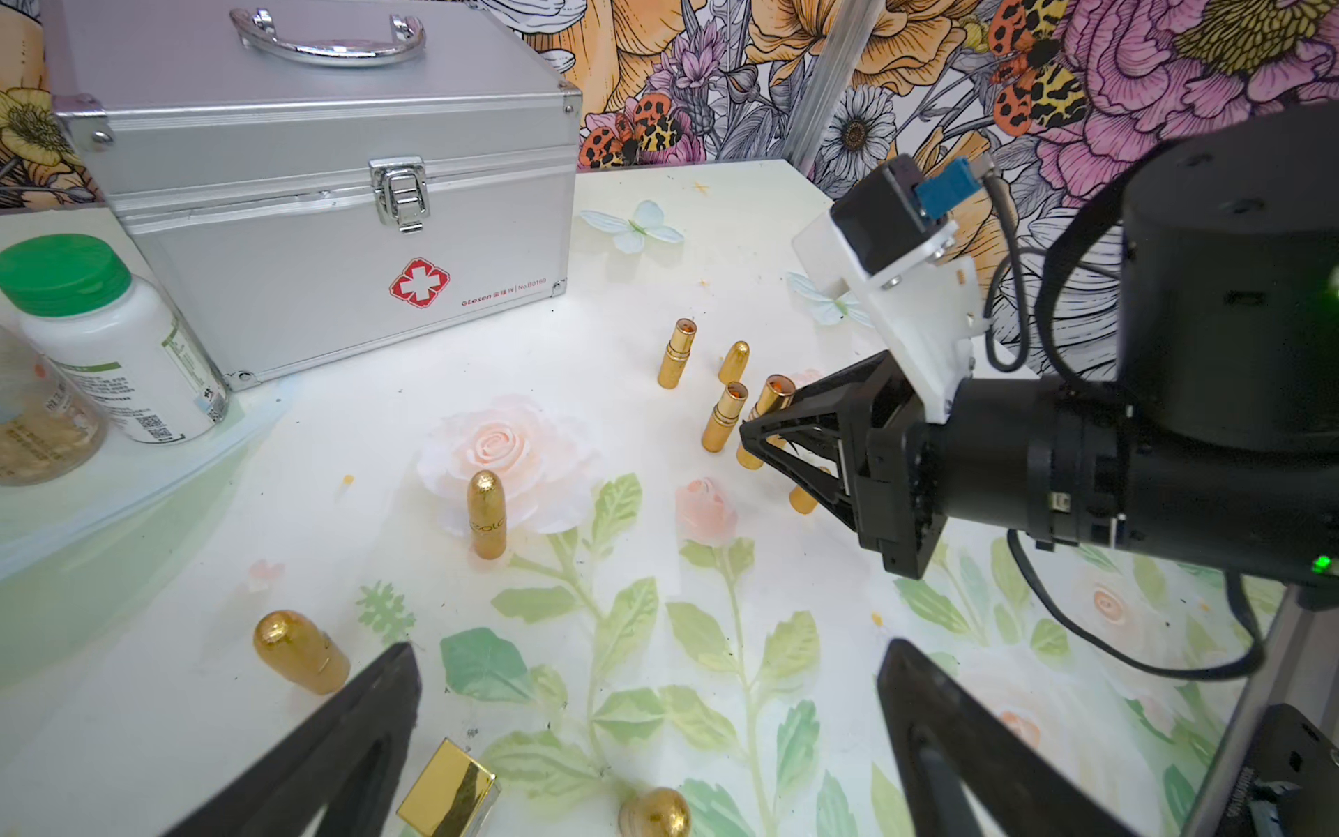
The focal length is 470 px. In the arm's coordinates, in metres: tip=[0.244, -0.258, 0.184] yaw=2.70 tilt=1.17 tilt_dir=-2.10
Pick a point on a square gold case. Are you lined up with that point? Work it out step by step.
Square gold case: pixel (449, 798)
Where the gripper would land, going straight down: (579, 759)
Offset right in the image: about -0.049 m
Offset up in the image: about -0.016 m
Image right, in the arm's axes = (cos(yaw), sin(yaw)) = (cos(2.70), sin(2.70)) = (-0.904, 0.427)
Image up, in the arm's axes = (-sin(yaw), cos(yaw)) = (-0.427, -0.904)
Move = offset right * image right + offset up * image up = -0.049 * (-0.904, 0.427) + (-0.016) * (-0.427, -0.904) = (0.051, -0.006) m
Goal = tip + move = (0.244, -0.258) + (0.051, -0.006) = (0.295, -0.264) m
Length of the move = sqrt(0.051^2 + (-0.006)^2) = 0.051 m
Lined up (within 0.02 m)? 0.051 >= 0.02, so no
